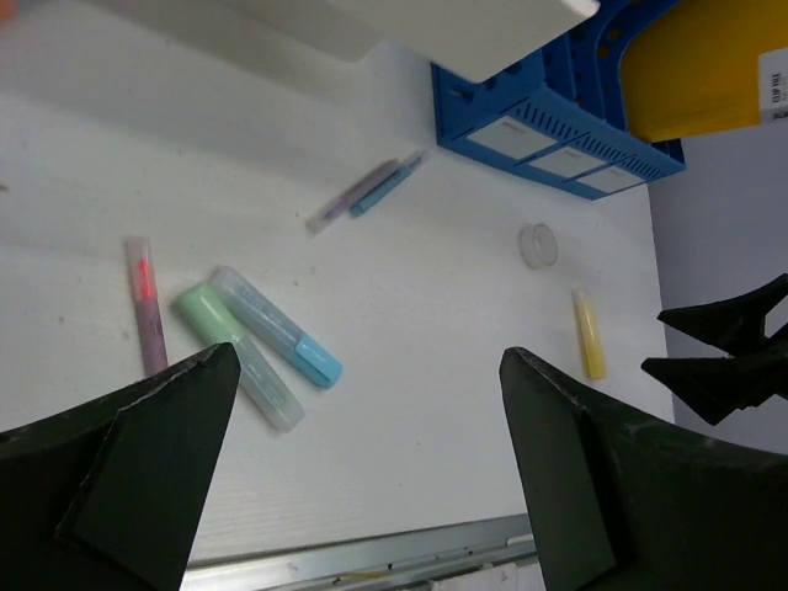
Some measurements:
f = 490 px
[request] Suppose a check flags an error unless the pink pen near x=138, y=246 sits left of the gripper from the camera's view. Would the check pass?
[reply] yes
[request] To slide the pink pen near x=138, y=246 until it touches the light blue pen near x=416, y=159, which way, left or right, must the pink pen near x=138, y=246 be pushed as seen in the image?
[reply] right
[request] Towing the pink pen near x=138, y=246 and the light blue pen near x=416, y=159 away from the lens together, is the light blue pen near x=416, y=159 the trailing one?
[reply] no
